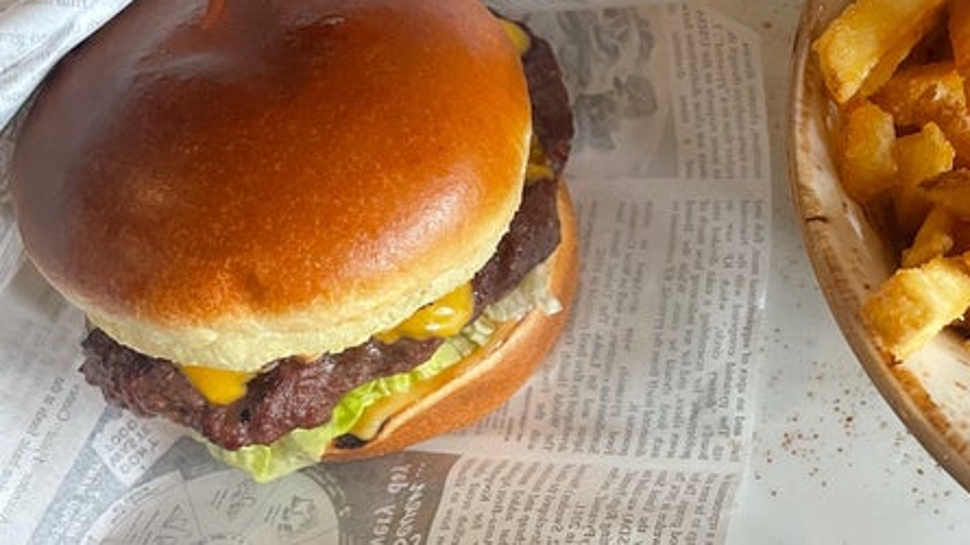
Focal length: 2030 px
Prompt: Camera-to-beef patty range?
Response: 0.466m

